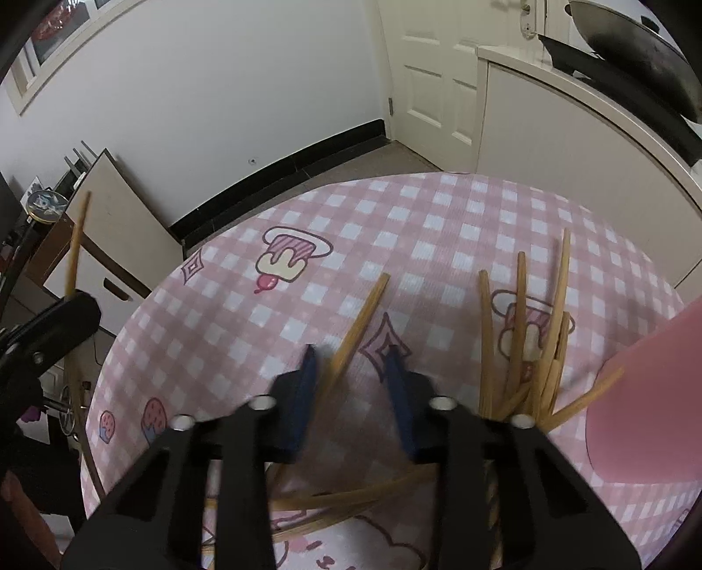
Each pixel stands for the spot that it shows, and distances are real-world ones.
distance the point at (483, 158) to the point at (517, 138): 9.0 cm
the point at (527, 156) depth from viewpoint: 29.5 cm
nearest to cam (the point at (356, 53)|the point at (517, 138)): the point at (517, 138)
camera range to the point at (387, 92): 118.5 cm
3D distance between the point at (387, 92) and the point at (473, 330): 151.3 cm
